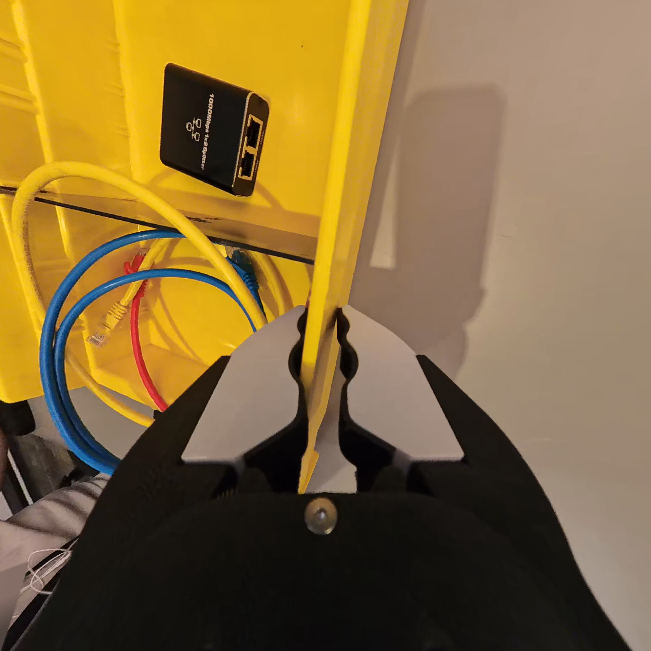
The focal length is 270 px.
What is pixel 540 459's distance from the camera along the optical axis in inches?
6.99

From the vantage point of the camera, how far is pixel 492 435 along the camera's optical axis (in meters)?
0.069

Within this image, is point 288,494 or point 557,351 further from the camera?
point 557,351

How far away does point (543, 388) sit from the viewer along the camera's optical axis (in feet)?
0.536

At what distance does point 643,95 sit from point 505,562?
7.17 inches

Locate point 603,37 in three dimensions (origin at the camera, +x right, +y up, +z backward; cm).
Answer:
(11.4, 11.8, -11.2)

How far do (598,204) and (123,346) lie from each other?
33.3 centimetres

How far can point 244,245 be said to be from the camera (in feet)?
0.389

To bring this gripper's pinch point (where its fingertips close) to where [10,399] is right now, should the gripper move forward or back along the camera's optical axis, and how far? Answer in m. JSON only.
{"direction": "forward", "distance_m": 0.038}

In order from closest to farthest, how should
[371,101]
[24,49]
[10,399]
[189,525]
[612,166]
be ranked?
[189,525] < [371,101] < [612,166] < [24,49] < [10,399]

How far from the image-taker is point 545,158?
0.130m

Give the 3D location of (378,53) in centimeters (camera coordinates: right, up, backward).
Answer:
(1.8, 9.1, -9.1)

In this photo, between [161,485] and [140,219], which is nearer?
[161,485]

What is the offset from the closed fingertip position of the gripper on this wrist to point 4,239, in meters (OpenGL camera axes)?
(-0.186, 0.044, -0.015)

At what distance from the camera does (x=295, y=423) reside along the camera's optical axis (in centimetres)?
7.2

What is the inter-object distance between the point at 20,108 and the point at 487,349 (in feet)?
0.976

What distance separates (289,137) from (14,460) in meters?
3.814

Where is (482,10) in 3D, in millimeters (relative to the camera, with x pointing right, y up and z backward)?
(70, 140, -121)

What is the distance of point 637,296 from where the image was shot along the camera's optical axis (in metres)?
0.135

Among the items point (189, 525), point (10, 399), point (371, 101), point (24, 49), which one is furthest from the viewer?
point (10, 399)

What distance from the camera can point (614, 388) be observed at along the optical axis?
0.151 meters

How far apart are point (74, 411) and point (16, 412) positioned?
0.376 meters

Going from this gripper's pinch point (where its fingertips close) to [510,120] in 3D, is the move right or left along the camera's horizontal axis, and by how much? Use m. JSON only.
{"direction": "right", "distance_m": 0.090}

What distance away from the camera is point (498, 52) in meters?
0.124

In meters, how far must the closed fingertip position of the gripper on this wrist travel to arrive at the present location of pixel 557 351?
0.135

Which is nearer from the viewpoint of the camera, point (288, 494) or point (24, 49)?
point (288, 494)

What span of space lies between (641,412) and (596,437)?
25mm
